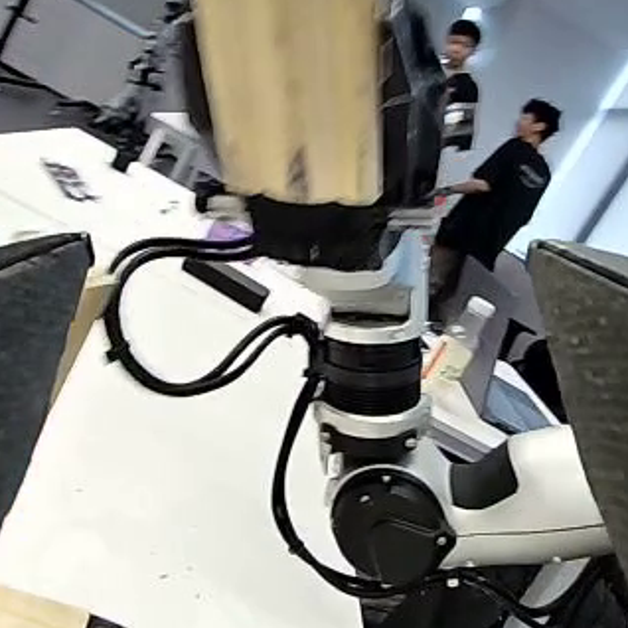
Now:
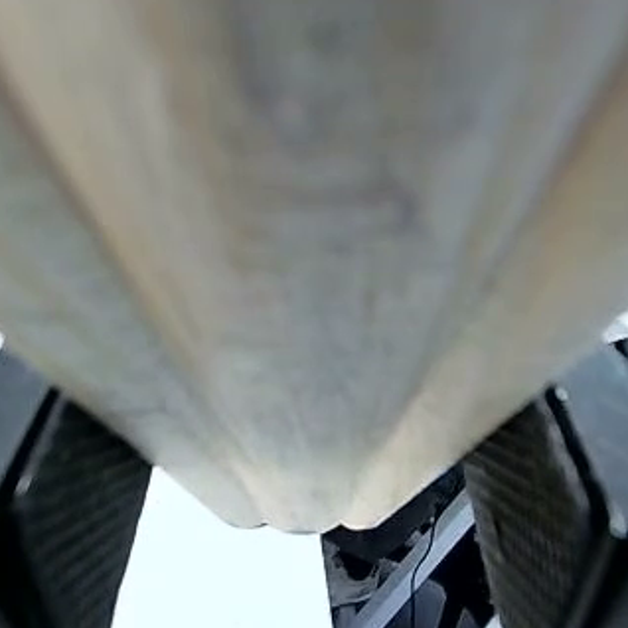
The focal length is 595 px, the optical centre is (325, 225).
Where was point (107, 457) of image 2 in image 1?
on the gripper
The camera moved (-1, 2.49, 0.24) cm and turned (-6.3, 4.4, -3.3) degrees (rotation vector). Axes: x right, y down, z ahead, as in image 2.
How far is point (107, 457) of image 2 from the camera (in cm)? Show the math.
Same point in image 1: it moves with the camera, so can't triangulate
Depth ≈ 6.9 cm
